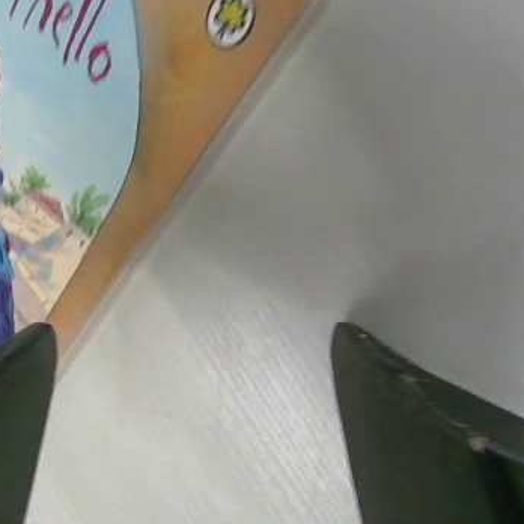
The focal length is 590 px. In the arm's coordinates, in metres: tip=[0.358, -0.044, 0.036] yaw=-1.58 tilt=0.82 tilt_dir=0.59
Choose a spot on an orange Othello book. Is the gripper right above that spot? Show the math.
Orange Othello book: at (79, 35)
Going straight down, the gripper lands at: (233, 312)
Error right in the picture ≈ -0.051 m
Error up in the picture ≈ 0.077 m
Picture right, in the arm's axes = (cos(yaw), sin(yaw)) = (cos(-1.58), sin(-1.58)) = (-0.009, -1.000)
Picture up, in the arm's axes = (-sin(yaw), cos(yaw)) = (1.000, -0.009)
Move = error right × picture right + error up × picture up = -0.051 × (-0.009, -1.000) + 0.077 × (1.000, -0.009) = (0.077, 0.050) m
Goal = tip + move = (0.358, -0.044) + (0.077, 0.050) = (0.435, 0.006) m
Distance to move = √(0.077² + 0.050²) = 0.092 m
Lined up (within 0.02 m)? 0.092 ≥ 0.02, so no
